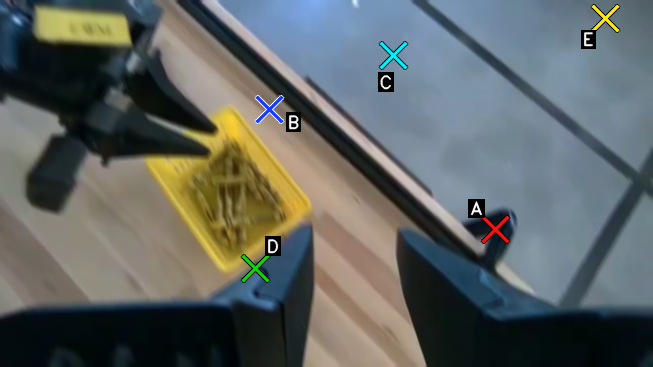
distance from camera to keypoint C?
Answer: 162.3 cm.
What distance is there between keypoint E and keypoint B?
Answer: 243.8 cm.
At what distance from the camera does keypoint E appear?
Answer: 195.4 cm.
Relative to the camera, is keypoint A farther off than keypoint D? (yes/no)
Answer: Yes.
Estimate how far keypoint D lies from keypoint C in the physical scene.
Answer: 171.0 cm.
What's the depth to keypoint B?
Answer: 45.1 cm.
